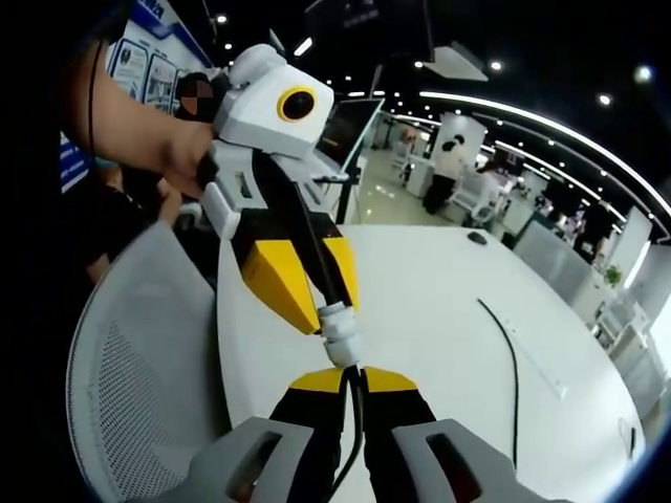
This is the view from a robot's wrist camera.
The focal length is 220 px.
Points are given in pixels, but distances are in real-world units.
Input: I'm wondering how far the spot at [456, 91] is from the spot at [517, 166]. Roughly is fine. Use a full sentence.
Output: The Euclidean distance from the spot at [517, 166] to the spot at [456, 91] measures 2471 mm.
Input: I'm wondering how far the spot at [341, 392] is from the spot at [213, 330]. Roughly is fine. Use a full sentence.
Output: The Euclidean distance from the spot at [213, 330] to the spot at [341, 392] measures 312 mm.
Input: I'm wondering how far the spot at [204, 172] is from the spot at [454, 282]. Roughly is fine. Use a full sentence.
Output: The Euclidean distance from the spot at [454, 282] to the spot at [204, 172] measures 588 mm.
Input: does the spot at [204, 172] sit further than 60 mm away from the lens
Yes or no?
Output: yes
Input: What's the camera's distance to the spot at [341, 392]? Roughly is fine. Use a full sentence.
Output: From the lens, the spot at [341, 392] is about 77 mm away.
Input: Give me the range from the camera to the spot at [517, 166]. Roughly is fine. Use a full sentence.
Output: Relative to the camera, the spot at [517, 166] sits at a depth of 2373 mm.
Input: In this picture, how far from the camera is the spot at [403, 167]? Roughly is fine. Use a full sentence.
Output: The spot at [403, 167] sits 4175 mm from the camera.
